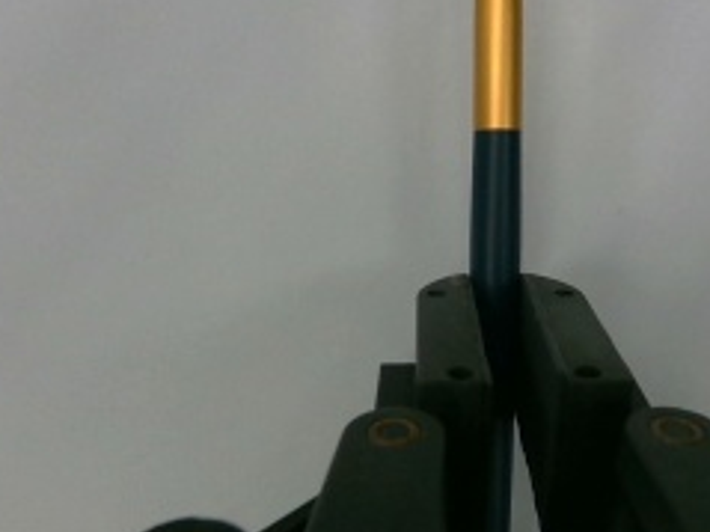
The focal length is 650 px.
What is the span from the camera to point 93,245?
5.60 inches

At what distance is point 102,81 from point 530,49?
0.09 meters

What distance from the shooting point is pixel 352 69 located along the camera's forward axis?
0.13 metres

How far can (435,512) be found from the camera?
2.23 inches

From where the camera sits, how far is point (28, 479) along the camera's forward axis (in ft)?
0.48

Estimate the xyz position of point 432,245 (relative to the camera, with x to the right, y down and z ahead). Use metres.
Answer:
(0.016, -0.004, 0.130)

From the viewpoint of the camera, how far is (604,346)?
0.08m

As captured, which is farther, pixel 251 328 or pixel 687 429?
pixel 251 328

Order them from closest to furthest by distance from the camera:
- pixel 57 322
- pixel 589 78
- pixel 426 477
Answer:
1. pixel 426 477
2. pixel 589 78
3. pixel 57 322

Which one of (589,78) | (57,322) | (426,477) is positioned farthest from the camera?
(57,322)

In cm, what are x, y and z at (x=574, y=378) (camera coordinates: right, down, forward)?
(2.5, 1.3, 7.1)

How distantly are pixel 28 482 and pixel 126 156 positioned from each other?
0.240ft

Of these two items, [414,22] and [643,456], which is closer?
[643,456]

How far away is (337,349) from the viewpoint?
13.4 centimetres

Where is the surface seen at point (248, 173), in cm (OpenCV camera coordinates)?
(-2.1, -1.9, 13.6)

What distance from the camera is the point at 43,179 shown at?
14.4 cm

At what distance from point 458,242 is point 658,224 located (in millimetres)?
40

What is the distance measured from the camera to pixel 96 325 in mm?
143

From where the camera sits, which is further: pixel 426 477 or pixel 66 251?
pixel 66 251

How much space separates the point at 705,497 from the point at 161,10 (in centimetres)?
13.2

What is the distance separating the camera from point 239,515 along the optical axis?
0.455 feet

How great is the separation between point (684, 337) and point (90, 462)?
0.13 metres
